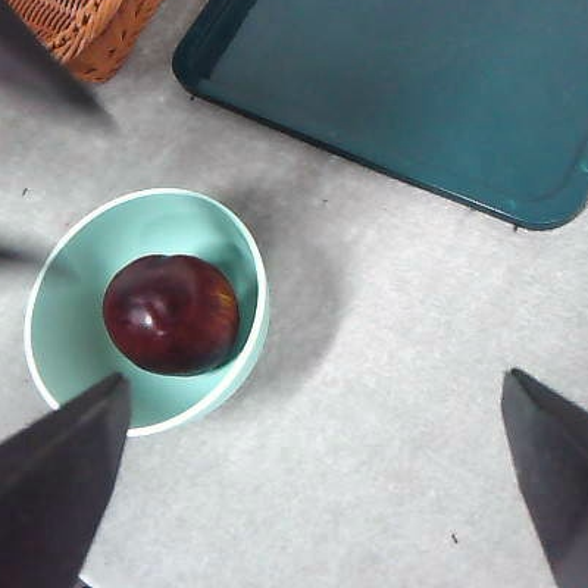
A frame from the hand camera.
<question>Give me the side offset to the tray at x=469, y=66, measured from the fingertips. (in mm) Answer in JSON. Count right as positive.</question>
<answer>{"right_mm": 88}</answer>
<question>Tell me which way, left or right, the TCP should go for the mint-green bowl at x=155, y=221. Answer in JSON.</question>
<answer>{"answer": "left"}</answer>
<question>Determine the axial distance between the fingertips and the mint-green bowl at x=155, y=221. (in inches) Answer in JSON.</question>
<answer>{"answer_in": 9.1}</answer>
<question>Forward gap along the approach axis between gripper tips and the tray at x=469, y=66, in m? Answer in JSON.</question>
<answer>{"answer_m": 0.288}</answer>
